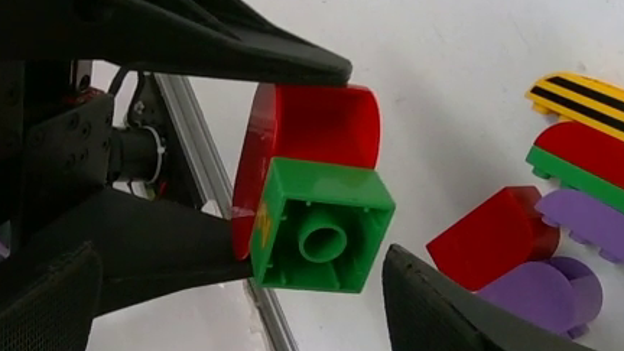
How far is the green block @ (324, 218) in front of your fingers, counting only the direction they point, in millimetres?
about 7 mm

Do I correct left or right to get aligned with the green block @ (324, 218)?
right

